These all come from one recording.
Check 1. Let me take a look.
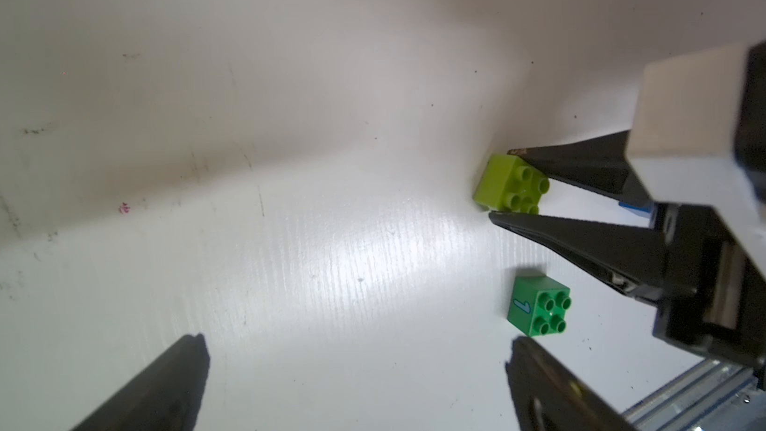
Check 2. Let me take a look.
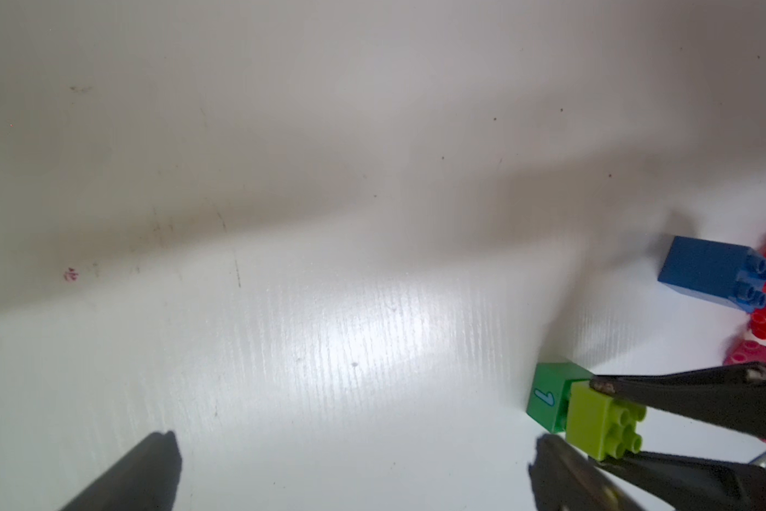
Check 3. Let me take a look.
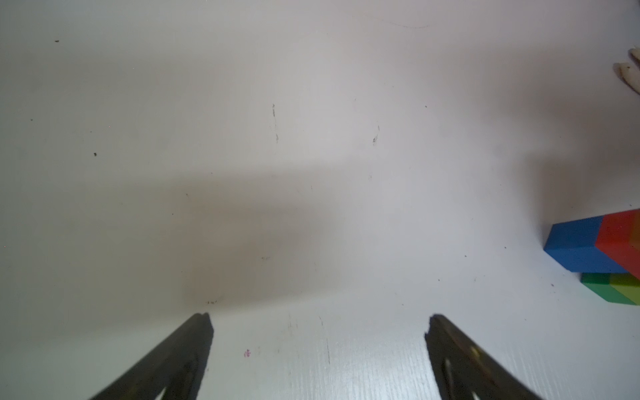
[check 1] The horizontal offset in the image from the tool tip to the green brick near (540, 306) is 12.3 cm right.
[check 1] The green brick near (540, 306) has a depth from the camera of 20.9 cm.
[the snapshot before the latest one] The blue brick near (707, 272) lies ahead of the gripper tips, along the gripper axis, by 13.3 cm.
